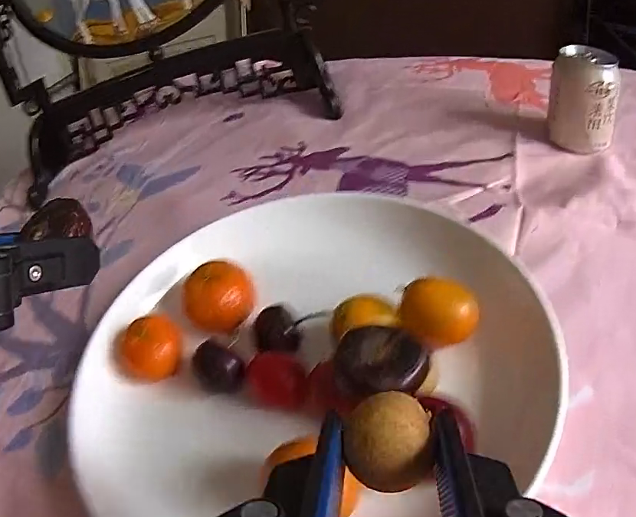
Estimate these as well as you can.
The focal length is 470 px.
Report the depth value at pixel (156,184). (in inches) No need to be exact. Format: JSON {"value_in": 18}
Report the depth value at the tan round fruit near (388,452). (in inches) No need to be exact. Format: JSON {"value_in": 4}
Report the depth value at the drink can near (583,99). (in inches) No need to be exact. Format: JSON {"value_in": 13}
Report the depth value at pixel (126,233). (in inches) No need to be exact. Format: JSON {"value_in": 16}
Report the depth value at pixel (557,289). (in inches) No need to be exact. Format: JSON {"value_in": 10}
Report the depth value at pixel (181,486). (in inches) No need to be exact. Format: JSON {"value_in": 8}
